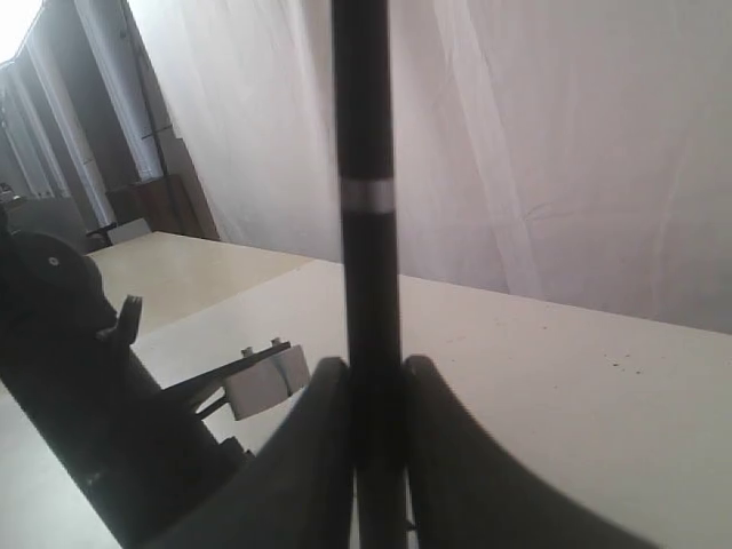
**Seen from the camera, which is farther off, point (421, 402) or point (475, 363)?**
point (475, 363)

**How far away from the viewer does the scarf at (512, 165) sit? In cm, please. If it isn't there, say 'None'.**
None

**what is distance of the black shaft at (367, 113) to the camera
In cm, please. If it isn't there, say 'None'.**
about 8.9cm

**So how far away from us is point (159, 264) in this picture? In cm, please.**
about 163.2cm

